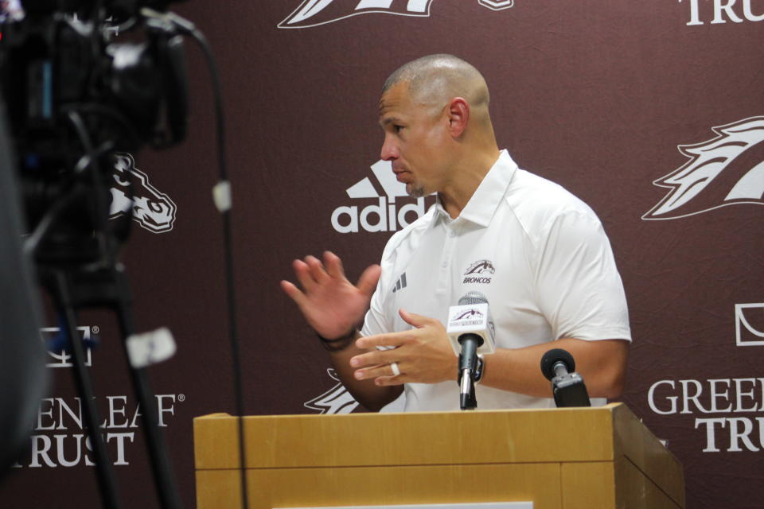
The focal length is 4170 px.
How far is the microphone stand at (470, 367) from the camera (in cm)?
601.1
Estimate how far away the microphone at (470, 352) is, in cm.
605.4
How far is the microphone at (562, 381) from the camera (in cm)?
604.0
